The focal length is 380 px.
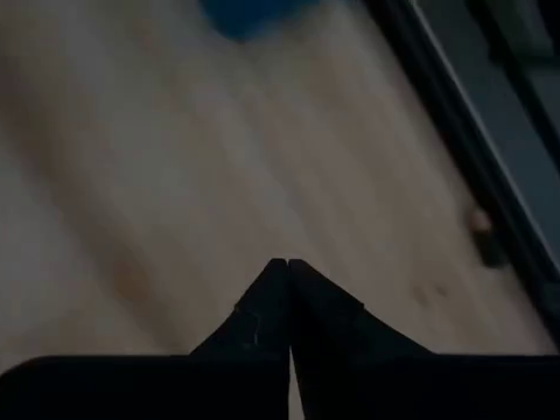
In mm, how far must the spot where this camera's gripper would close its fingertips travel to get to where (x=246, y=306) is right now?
36

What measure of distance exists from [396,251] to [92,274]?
0.22m

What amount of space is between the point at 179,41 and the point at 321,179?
144 mm

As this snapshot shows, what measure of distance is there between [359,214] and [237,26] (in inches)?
6.38

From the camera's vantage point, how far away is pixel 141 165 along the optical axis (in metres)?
0.25

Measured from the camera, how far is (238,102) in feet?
0.91

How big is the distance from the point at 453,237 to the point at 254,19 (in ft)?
0.74

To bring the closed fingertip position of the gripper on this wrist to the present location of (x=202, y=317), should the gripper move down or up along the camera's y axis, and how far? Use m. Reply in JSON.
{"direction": "down", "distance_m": 0.056}

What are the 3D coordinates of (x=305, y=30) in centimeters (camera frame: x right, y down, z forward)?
(1.9, -13.8, 29.4)

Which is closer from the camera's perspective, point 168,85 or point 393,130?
point 168,85

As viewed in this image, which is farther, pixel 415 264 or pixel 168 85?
pixel 415 264

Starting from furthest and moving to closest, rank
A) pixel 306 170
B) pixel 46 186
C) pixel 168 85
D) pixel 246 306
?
pixel 306 170 → pixel 168 85 → pixel 46 186 → pixel 246 306

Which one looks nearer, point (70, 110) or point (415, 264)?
point (70, 110)

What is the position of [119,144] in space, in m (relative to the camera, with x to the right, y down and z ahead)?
(-0.110, -0.045, 0.251)

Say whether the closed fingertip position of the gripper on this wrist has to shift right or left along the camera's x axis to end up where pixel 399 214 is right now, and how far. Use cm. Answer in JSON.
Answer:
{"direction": "right", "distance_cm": 9.2}

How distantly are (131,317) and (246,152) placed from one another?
141 millimetres

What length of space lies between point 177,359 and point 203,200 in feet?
0.77

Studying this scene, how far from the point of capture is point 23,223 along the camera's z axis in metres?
0.23

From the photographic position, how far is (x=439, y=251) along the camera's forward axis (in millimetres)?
314

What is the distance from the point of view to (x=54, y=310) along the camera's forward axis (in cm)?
23.3

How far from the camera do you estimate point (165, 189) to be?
257 millimetres

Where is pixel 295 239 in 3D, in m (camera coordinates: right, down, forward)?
(0.011, 0.022, 0.282)

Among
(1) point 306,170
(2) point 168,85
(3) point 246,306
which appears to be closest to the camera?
(3) point 246,306

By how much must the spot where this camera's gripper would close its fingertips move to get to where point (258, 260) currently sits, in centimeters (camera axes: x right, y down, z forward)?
(-1.7, 1.7, 16.3)

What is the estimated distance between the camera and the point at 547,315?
0.33 m

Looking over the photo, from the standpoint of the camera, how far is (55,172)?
23.8cm

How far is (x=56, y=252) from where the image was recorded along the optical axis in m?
0.23
